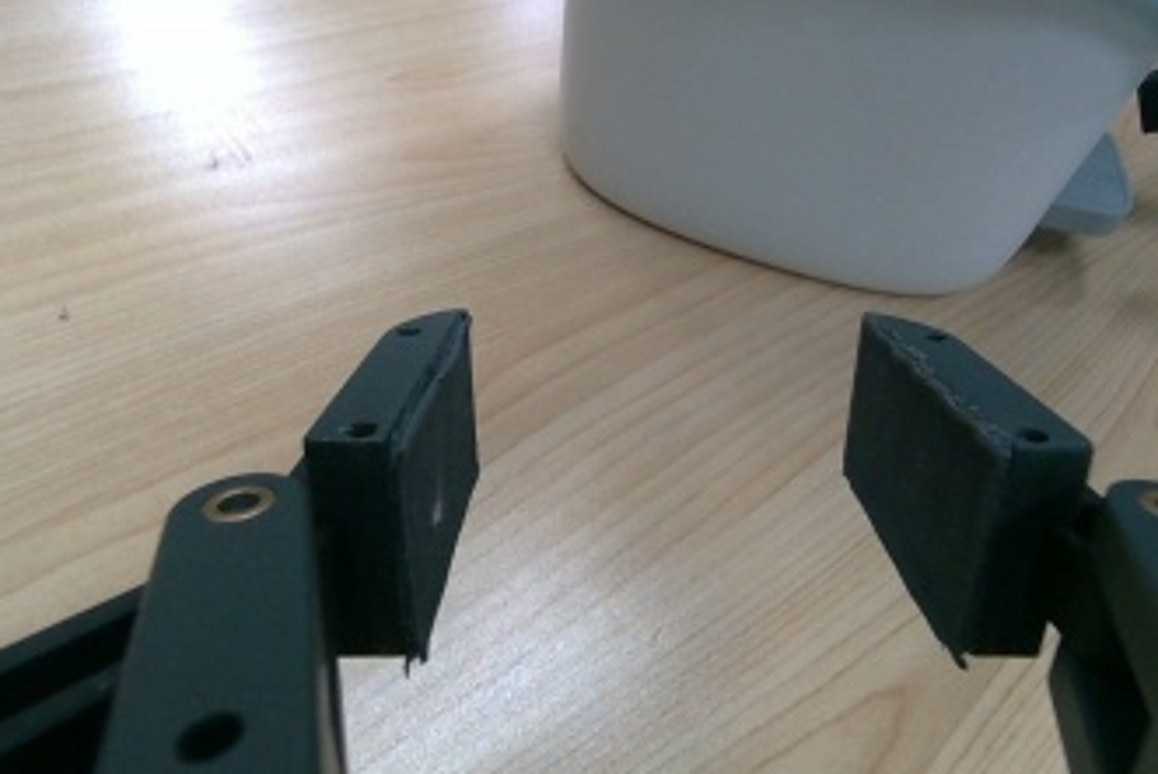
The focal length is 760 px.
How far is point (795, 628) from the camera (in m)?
0.176
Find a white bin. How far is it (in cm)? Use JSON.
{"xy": [851, 120], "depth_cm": 21.7}
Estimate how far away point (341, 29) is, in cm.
33.7
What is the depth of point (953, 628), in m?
0.083
